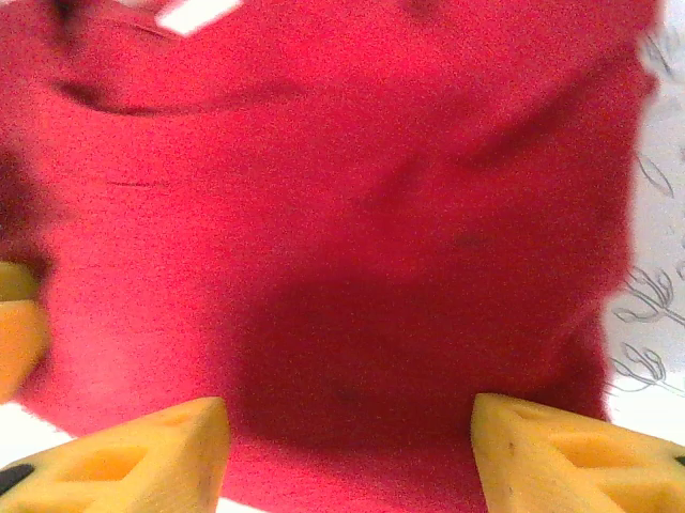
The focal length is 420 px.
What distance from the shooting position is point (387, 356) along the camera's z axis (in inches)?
4.44

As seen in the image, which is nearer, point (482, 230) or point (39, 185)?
point (482, 230)

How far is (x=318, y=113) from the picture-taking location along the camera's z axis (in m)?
0.12

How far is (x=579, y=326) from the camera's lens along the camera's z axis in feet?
0.35

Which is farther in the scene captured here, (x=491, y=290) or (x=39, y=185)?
(x=39, y=185)

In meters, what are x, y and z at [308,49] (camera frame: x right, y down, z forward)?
(-0.011, -0.059, 0.119)

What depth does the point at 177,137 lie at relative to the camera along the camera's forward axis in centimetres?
12.1

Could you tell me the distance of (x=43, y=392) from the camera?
132 millimetres

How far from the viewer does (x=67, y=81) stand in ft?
0.44

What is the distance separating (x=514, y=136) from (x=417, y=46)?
0.04m

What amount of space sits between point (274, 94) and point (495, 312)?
8.6 centimetres

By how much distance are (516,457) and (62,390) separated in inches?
5.22

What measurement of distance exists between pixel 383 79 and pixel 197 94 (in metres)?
0.06

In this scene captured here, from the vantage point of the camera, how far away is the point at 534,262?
0.359 ft

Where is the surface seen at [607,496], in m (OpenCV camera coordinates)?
(0.035, 0.032, 0.056)

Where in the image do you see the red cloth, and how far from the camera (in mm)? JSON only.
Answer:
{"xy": [353, 214], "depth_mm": 115}

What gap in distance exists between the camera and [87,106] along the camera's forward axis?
12.9 centimetres
